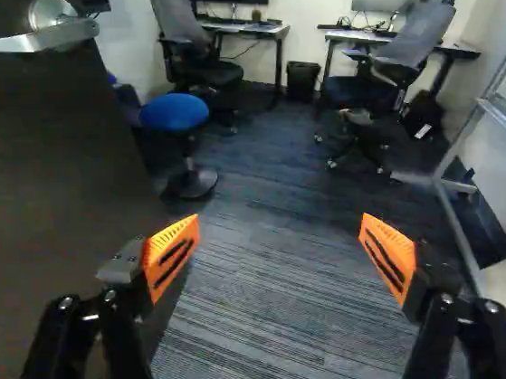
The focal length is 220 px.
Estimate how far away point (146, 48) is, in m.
2.050
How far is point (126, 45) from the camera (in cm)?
184.1
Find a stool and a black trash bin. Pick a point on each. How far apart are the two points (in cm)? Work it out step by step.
Stool: at (173, 114), depth ≈ 103.4 cm
Black trash bin: at (301, 73), depth ≈ 238.6 cm
Difference across the image ≈ 112.4 cm
Depth difference = 238.6 - 103.4 = 135.2 cm
Total distance = √(difference across the image² + depth difference²) = √(112.4² + 135.2²) = 175.8 cm
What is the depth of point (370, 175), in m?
1.590
